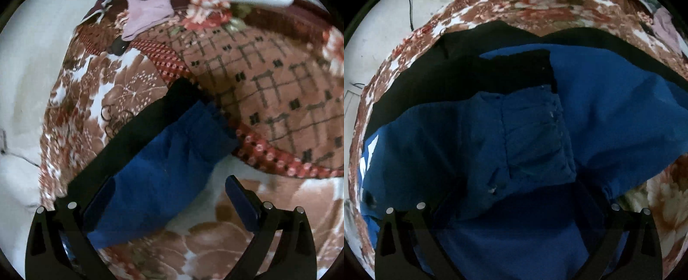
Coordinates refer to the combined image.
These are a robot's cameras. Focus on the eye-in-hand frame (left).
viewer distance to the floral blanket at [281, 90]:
10.8 centimeters
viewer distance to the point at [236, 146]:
12.9 centimeters
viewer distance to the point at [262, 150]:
11.8 centimeters
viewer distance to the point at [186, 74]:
18.8 centimeters
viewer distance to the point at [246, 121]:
13.4 centimeters
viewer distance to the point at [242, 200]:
7.8 centimeters
